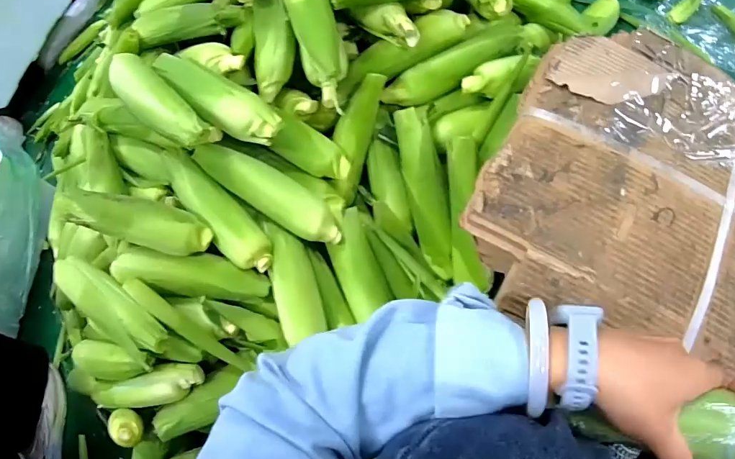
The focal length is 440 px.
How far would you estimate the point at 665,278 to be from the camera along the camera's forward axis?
0.325 meters

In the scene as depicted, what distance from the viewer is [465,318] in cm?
23.7

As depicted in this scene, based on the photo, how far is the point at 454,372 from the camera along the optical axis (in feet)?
0.726

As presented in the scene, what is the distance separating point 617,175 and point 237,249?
1.378 feet

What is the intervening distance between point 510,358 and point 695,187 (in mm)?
292

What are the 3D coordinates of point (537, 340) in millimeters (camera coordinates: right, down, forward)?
(87, 57, 212)

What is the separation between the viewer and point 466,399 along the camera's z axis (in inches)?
8.59

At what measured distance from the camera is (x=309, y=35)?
50.3 centimetres

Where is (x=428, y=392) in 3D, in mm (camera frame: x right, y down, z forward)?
(31, 88, 227)

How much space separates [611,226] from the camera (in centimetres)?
35.4

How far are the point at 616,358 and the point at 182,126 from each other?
1.584ft

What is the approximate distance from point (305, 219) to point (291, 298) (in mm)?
96

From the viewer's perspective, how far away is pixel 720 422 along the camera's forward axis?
0.192 meters

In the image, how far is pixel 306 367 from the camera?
0.256 m

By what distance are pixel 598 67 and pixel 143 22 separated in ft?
2.059

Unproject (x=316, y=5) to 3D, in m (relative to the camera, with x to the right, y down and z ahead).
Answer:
(-0.074, -0.279, 0.501)

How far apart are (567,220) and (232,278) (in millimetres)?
379

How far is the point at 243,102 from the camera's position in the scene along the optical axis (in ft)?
1.688
